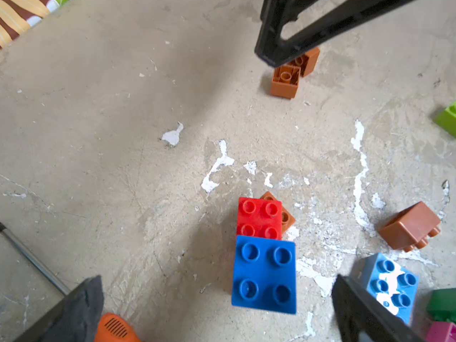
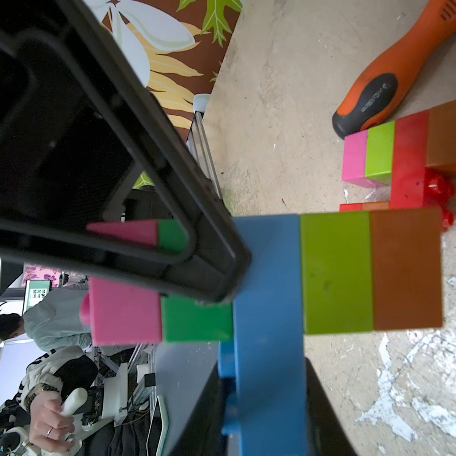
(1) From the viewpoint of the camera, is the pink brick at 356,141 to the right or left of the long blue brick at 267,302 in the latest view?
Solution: Right
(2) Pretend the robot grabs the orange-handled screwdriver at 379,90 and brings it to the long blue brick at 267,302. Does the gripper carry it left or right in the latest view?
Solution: Left
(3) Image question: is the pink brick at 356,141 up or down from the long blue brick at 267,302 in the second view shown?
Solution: Up
